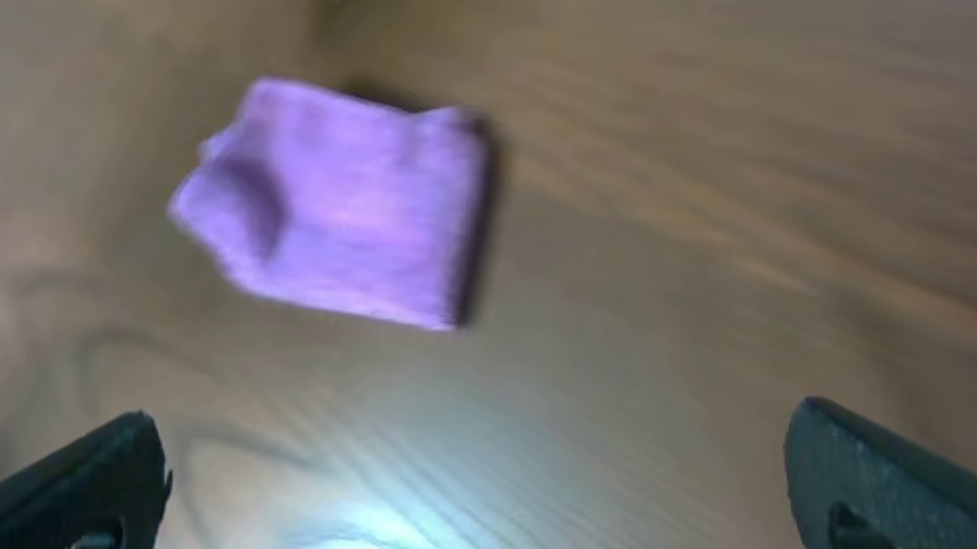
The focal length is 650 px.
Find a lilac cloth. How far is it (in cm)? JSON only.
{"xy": [327, 201], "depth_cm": 33.5}
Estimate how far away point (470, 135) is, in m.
0.345
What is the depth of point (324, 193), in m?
0.337
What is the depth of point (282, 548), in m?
0.317
